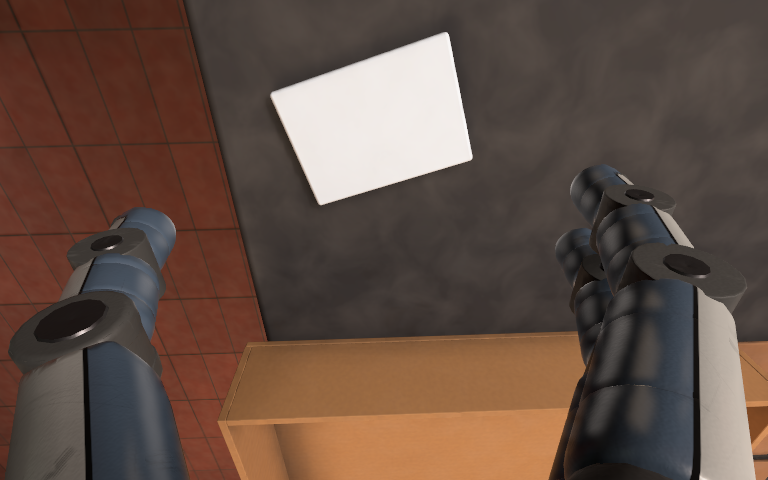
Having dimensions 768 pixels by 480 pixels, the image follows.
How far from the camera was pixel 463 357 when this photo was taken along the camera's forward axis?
15.94 inches

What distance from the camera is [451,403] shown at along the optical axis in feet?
1.175

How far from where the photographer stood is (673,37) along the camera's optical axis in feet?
0.922

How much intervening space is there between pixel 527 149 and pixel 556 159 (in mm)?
29

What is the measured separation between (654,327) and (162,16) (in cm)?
115.6

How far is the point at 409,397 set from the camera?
0.365m

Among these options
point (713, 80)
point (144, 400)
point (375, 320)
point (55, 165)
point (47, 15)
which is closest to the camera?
point (144, 400)

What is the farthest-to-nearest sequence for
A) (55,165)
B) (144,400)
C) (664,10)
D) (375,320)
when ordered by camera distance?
(55,165)
(375,320)
(664,10)
(144,400)

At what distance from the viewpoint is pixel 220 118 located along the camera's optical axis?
0.992 ft

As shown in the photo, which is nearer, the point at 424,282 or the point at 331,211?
the point at 331,211

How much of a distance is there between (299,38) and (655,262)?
27.7cm

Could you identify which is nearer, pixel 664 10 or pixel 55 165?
pixel 664 10

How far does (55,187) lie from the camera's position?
1.119 m

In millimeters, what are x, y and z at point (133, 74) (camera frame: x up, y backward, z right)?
(422, -967, -639)

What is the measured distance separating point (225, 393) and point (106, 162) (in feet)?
3.402

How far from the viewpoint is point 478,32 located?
10.86 inches

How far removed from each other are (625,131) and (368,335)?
318mm

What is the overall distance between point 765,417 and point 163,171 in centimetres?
130.7

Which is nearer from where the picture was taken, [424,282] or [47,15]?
[424,282]

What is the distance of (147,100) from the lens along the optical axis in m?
1.000

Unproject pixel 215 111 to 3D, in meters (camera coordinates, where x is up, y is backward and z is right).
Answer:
(0.102, -0.300, -0.134)

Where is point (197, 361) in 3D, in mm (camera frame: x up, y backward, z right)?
(-486, -1516, -746)

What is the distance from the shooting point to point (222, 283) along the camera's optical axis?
1.318m
